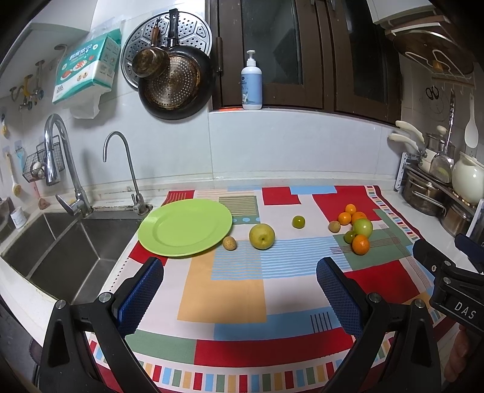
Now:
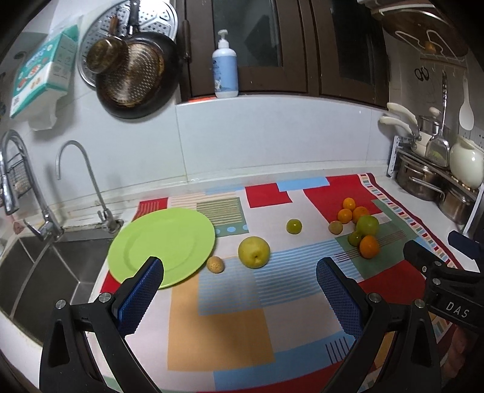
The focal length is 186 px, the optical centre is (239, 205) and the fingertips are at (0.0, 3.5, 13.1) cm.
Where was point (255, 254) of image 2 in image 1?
[262, 237]
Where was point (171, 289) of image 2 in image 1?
[191, 258]
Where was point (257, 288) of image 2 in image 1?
[261, 265]
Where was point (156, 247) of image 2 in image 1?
[181, 228]
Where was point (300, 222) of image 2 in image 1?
[304, 219]
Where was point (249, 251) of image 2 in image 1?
[257, 234]
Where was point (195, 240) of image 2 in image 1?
[215, 225]
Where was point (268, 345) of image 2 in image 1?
[263, 308]
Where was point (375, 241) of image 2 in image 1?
[368, 241]
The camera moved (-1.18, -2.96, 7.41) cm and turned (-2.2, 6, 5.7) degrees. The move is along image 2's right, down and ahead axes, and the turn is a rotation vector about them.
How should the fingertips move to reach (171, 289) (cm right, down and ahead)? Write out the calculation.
In image 1: (191, 258)
Lens distortion: too large to triangulate
Depth by eye ≈ 25.1 cm
Right of the camera ≈ -10.4 cm
Down from the camera ≈ 12.9 cm
From the fingertips = (right, down, depth) - fingertips = (-10.4, 12.9, 25.1) - (0.0, 3.5, 13.1) = (-10.4, 9.4, 12.0) cm
Is that point where the fingertips would close? no
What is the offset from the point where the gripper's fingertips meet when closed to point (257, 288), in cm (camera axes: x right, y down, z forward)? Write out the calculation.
In image 1: (261, 265)
Lens distortion: too large to triangulate
Depth by eye ≈ 25.0 cm
Right of the camera ≈ 2.6 cm
Down from the camera ≈ 12.1 cm
From the fingertips = (right, down, depth) - fingertips = (2.6, 12.1, 25.0) - (0.0, 3.5, 13.1) = (2.6, 8.6, 11.9) cm
Is that point where the fingertips would close? no
